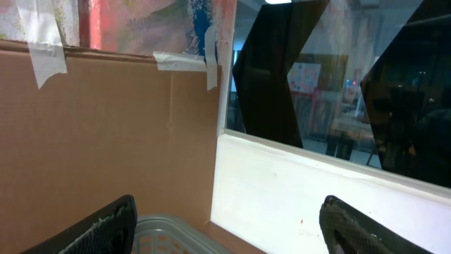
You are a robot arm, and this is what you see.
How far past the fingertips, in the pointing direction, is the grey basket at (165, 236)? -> 25.5 centimeters
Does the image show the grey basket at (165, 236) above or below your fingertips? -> below
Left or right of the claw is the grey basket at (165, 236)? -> left
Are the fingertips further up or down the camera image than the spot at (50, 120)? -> down
